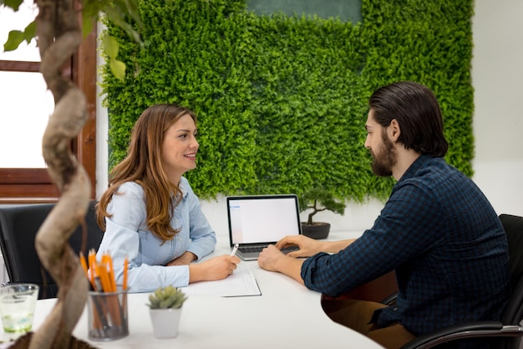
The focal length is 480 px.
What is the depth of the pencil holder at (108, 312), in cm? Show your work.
Opposite edges: (108, 292), (108, 341)
Real size across the line of sight ≈ 9.1 cm
Apparent size = 341 - 292 = 49 px
Distance from the camera = focal length × real size / apparent size = 480 × 9.1 / 49 = 89.1 cm
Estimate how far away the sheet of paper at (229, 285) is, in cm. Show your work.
Opposite edges: (181, 288), (258, 285)
Real size across the line of sight ≈ 24.0 cm
Apparent size = √((258 - 181)² + (288 - 285)²) = 77 px
Distance from the camera = focal length × real size / apparent size = 480 × 24.0 / 77 = 149.6 cm
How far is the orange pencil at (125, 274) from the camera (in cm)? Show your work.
Opposite edges: (125, 257), (124, 291)
Real size across the line of sight ≈ 6.2 cm
Apparent size = √((125 - 124)² + (291 - 257)²) = 34 px
Distance from the camera = focal length × real size / apparent size = 480 × 6.2 / 34 = 87.5 cm
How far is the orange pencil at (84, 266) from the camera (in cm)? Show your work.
Opposite edges: (81, 252), (86, 277)
Real size across the line of sight ≈ 4.6 cm
Apparent size = √((86 - 81)² + (277 - 252)²) = 25 px
Distance from the camera = focal length × real size / apparent size = 480 × 4.6 / 25 = 88.3 cm
